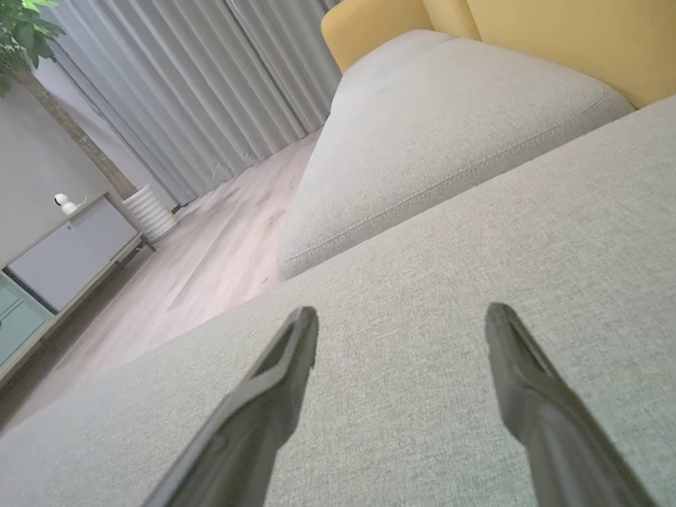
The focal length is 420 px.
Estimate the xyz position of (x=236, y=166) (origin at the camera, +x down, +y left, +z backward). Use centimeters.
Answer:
(-76.5, 88.3, -392.8)

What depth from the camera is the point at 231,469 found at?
67mm

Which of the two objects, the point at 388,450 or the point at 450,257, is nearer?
the point at 388,450

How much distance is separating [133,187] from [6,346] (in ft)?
5.406

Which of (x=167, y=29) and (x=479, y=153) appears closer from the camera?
(x=479, y=153)

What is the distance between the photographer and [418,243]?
1.136 feet

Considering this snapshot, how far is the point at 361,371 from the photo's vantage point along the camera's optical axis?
24.6 centimetres

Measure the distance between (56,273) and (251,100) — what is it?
2.037 m

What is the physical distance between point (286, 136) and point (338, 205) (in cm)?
329.8

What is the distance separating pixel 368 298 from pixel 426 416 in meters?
0.125

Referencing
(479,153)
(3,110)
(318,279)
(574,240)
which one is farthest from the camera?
(3,110)

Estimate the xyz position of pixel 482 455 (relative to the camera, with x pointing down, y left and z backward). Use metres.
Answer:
(0.086, -0.061, -0.165)

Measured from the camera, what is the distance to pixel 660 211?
219 millimetres

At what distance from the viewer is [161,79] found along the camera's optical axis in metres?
3.644

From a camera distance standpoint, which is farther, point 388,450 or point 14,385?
point 14,385

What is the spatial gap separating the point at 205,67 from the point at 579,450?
3.979 metres

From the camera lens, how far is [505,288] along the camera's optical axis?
0.773 ft

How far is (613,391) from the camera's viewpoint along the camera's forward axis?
0.505ft

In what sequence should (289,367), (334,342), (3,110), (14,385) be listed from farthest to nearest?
(3,110) > (14,385) > (334,342) > (289,367)

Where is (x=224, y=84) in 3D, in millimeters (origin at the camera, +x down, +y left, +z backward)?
(-1362, 906, -3628)

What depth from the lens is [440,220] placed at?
1.195 ft

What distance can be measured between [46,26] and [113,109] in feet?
2.986

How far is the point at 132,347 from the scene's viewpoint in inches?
68.97
